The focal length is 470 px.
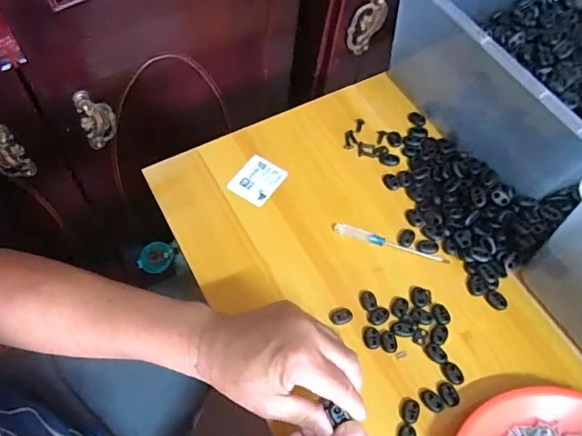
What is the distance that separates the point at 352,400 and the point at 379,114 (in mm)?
387

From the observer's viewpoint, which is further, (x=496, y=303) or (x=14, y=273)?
(x=496, y=303)

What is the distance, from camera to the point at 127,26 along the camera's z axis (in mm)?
479

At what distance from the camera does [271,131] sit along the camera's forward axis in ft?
1.979

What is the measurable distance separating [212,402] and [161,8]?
2.317 ft

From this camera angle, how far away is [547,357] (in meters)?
0.483

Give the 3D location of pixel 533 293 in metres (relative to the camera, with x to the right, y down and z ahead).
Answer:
(0.235, 0.079, 0.507)

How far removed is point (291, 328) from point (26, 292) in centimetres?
21.2

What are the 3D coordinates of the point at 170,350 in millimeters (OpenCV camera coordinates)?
(-94, 104, 344)

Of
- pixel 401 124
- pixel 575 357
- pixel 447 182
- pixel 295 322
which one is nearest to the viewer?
pixel 295 322

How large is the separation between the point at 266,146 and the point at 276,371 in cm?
33.2

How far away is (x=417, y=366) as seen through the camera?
46.4cm

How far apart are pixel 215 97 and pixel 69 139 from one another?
0.199m

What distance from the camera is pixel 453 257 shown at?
1.742ft

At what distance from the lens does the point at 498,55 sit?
49.1 centimetres

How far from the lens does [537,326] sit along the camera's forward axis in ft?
1.630

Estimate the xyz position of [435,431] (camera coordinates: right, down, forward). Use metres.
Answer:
(0.129, 0.196, 0.433)

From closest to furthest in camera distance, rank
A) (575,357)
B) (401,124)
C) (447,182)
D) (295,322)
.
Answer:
(295,322), (575,357), (447,182), (401,124)

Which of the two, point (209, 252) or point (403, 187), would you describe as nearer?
point (209, 252)

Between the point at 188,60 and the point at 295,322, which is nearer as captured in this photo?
the point at 295,322

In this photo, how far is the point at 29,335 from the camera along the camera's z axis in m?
0.345

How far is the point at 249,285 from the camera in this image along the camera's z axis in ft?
1.620

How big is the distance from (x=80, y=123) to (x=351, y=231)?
1.123ft
